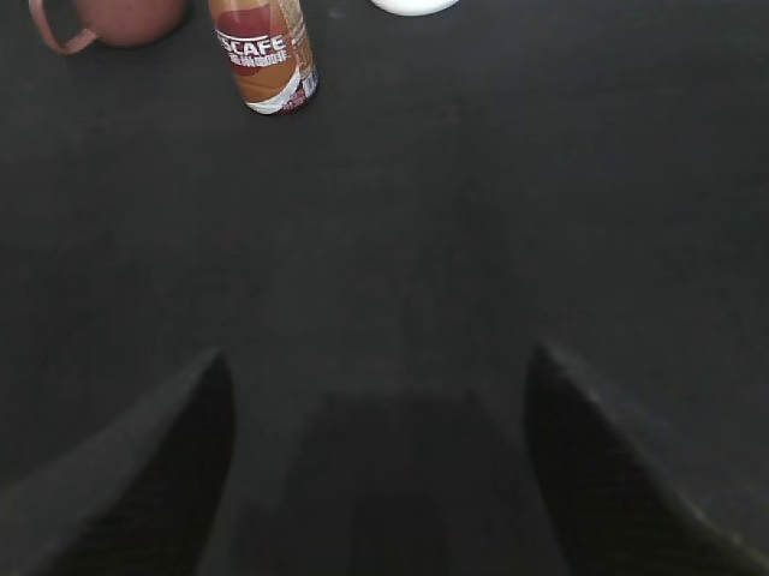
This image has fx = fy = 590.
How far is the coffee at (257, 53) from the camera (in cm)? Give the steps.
Physical size ≈ 4.4 cm
Edge pixels: (229, 60), (308, 41)
Size in the image = √((308 - 229)² + (60 - 41)²) = 81 px
Depth = focal length × physical size / size in the image = 590 × 4.4 / 81 = 32.0 cm
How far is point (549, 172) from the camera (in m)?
0.306
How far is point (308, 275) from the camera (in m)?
0.288
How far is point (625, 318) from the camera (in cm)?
25.5
